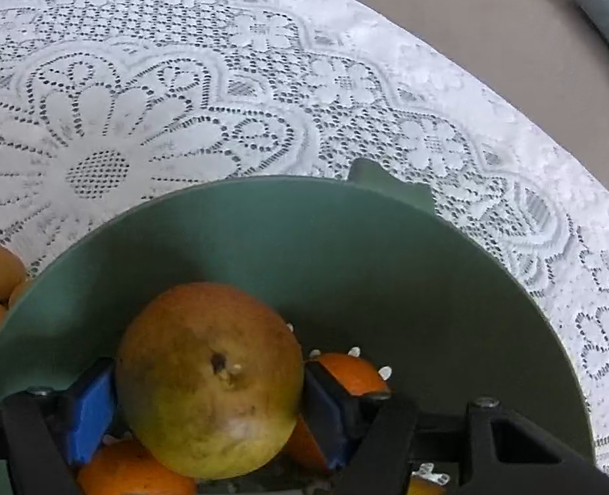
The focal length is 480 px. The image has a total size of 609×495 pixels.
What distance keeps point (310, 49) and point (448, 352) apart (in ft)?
0.81

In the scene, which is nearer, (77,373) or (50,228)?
(77,373)

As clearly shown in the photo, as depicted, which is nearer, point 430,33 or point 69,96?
point 69,96

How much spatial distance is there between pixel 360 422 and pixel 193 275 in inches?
3.71

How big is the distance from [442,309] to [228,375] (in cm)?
9.9

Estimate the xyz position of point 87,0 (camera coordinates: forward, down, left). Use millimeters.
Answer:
(329, -199, 164)

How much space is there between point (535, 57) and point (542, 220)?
22.6 centimetres

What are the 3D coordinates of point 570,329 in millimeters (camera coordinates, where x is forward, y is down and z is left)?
(269, 48, -166)

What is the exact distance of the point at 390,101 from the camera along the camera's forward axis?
33.2 centimetres

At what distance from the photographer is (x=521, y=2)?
488 millimetres

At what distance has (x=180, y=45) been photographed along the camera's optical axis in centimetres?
31.8

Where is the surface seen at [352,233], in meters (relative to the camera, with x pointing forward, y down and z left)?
(0.177, -0.005, -0.017)

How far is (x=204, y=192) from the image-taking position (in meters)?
0.15

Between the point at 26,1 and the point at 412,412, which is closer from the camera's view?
the point at 412,412

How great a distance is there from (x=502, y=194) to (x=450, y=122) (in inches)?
2.57

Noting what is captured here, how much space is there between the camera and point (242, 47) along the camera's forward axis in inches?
12.93

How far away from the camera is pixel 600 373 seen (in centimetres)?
25.9

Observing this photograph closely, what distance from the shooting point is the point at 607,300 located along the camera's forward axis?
0.29 meters

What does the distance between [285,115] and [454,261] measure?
16.6 centimetres

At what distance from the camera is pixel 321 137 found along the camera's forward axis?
0.30 metres

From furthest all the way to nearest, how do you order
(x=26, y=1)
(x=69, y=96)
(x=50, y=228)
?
(x=26, y=1) → (x=69, y=96) → (x=50, y=228)

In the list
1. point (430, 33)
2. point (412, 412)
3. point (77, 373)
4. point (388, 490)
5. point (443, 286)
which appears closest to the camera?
point (388, 490)

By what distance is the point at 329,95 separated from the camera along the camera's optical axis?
1.047ft
